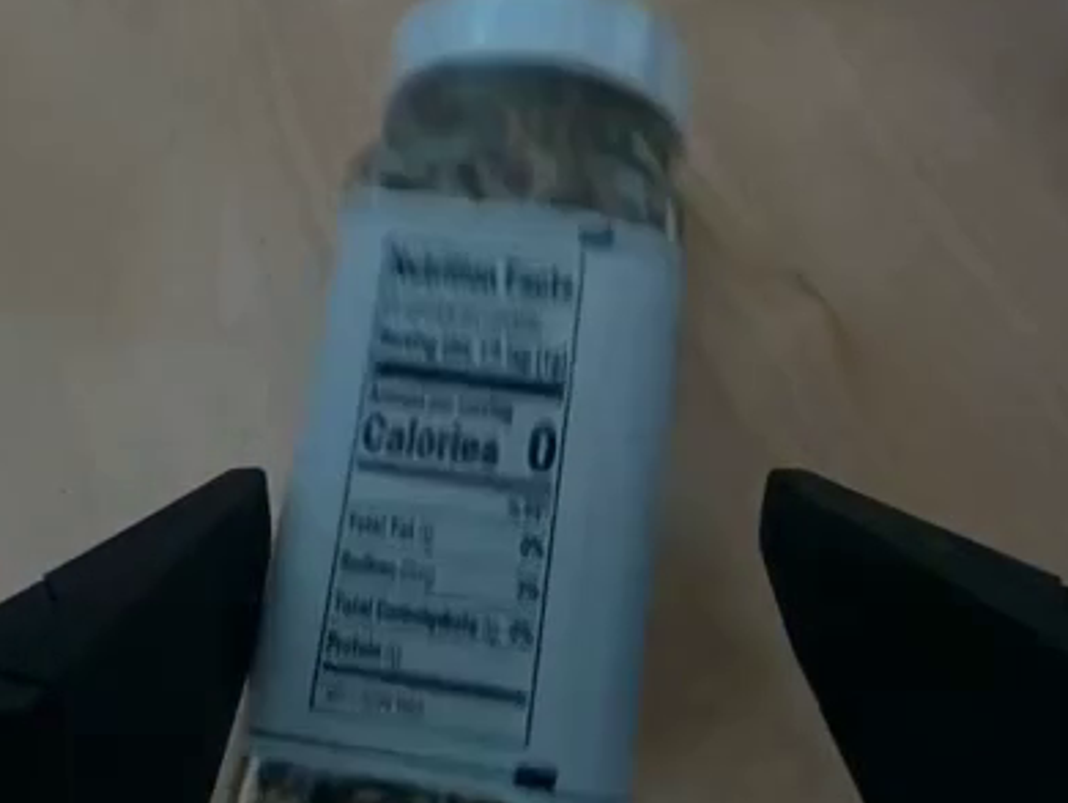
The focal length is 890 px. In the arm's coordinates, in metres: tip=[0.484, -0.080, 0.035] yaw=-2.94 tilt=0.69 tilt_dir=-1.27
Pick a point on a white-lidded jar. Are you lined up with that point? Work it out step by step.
White-lidded jar: at (507, 406)
Where the gripper would land if it went straight down: (517, 505)
Error right in the image ≈ -0.001 m
Error up in the image ≈ 0.008 m
Image right, in the arm's axes = (cos(yaw), sin(yaw)) = (cos(-2.94), sin(-2.94)) = (-0.980, -0.200)
Image up, in the arm's axes = (-sin(yaw), cos(yaw)) = (0.200, -0.980)
Move = error right * image right + error up * image up = -0.001 * (-0.980, -0.200) + 0.008 * (0.200, -0.980) = (0.003, -0.008) m
Goal = tip + move = (0.484, -0.080) + (0.003, -0.008) = (0.487, -0.088) m
Distance to move = sqrt(0.003^2 + (-0.008)^2) = 0.009 m
Lined up (within 0.02 m)? 0.009 < 0.02, so yes
